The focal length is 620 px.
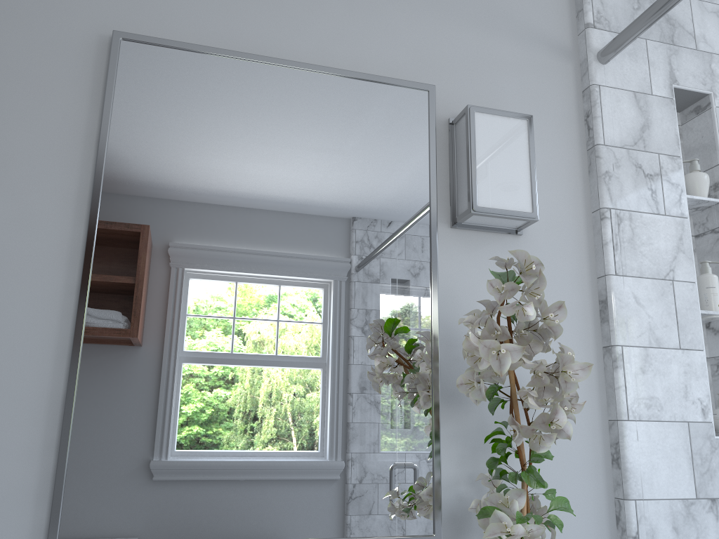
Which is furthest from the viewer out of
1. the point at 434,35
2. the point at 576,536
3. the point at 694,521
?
the point at 694,521

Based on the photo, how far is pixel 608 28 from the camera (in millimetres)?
1597

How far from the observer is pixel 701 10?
5025mm

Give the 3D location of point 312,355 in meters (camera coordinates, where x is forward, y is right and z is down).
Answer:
(1.21, -0.09, 0.17)

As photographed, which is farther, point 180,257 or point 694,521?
point 694,521

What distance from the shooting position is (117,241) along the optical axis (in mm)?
1155

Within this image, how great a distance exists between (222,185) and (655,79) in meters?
4.91

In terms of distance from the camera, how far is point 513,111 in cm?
150

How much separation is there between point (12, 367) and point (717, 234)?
4.64 meters

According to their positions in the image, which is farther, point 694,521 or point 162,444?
point 694,521

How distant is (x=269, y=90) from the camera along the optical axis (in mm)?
1311

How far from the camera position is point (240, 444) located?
113cm

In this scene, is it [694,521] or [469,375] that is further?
[694,521]

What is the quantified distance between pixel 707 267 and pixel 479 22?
3610 mm

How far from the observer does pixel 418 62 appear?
1.46 m

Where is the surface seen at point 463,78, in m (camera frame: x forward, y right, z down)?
(1.49, 0.25, -0.46)

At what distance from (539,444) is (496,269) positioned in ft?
1.46

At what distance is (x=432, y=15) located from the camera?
1.51m

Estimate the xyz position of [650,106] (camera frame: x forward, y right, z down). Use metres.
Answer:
(5.06, 2.37, -1.33)

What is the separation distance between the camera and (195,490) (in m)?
1.09

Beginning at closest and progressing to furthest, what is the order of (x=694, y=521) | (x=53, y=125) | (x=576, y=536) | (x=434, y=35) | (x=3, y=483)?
(x=3, y=483) → (x=53, y=125) → (x=576, y=536) → (x=434, y=35) → (x=694, y=521)

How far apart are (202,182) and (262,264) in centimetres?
20

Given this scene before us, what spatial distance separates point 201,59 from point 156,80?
0.10 meters
